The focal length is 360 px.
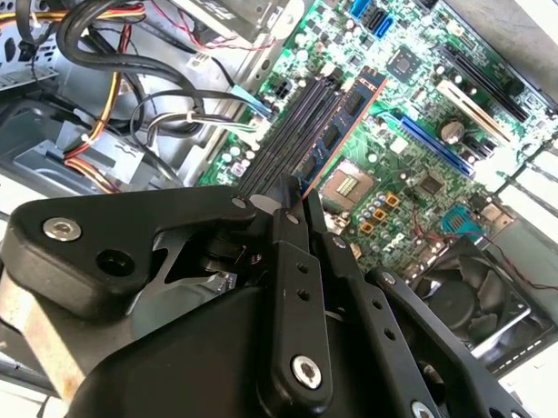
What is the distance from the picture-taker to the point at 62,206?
0.073 m

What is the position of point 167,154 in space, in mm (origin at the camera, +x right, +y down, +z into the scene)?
(-105, -52, 337)

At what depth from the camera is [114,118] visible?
1.005 feet

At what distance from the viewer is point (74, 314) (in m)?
0.066

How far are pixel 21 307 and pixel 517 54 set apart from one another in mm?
335

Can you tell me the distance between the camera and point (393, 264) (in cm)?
39.2

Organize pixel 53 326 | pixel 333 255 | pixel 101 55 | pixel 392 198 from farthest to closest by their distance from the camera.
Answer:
pixel 392 198
pixel 101 55
pixel 333 255
pixel 53 326

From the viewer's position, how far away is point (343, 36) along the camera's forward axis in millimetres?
283

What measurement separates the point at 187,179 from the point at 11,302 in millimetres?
281

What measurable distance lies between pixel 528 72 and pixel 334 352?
318 mm

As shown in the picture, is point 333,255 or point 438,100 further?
point 438,100

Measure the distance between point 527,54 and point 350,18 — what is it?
0.131m

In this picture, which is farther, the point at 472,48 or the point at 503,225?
the point at 503,225

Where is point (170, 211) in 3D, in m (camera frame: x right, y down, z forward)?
(-0.027, 0.001, 0.090)

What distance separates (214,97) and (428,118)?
18.6 cm

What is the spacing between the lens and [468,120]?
316 millimetres

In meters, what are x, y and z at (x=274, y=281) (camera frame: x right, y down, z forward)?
(-0.001, 0.017, 0.083)

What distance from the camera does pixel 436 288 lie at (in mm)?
319

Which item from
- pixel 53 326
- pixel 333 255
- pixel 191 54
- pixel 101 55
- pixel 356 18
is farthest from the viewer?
pixel 191 54

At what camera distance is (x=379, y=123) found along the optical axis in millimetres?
312

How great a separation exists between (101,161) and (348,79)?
207 millimetres

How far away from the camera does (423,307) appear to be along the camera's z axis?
0.108m

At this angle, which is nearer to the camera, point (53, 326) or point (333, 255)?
point (53, 326)
